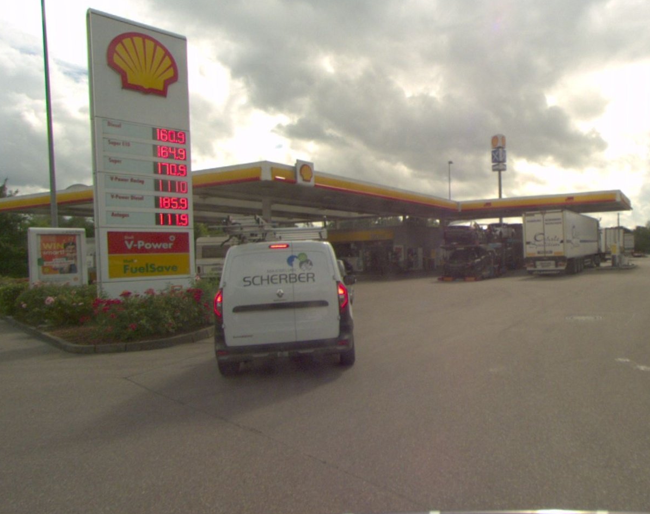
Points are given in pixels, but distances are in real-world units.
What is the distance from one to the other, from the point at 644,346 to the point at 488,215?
135 ft

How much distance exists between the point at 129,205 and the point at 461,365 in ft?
28.9

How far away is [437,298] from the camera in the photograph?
57.1 ft

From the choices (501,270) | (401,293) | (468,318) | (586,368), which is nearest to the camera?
(586,368)

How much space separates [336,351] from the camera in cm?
644

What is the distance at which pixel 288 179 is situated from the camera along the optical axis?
2376 cm

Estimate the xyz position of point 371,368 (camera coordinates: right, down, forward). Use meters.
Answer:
(0.74, 1.66, 7.38)

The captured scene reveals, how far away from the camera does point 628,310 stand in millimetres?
11318

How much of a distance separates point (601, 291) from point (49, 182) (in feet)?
64.6

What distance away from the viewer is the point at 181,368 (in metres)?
8.93

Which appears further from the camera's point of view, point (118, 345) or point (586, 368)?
point (118, 345)

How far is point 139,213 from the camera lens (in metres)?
12.7

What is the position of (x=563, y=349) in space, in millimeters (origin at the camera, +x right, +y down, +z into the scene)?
(3960, 1531, 7554)

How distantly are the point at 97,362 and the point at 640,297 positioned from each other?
561 inches

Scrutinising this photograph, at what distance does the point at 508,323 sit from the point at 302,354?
6.06 meters

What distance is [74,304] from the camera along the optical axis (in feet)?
45.6

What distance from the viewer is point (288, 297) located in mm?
6527

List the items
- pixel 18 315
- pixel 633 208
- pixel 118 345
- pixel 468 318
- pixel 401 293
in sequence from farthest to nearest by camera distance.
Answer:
1. pixel 633 208
2. pixel 401 293
3. pixel 18 315
4. pixel 468 318
5. pixel 118 345

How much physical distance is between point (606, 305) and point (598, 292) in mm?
3816

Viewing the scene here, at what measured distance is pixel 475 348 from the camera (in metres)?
8.27

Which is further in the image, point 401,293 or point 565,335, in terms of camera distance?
point 401,293

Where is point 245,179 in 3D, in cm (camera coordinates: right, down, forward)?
(-322, -345, 2366)

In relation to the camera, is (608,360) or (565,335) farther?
(565,335)
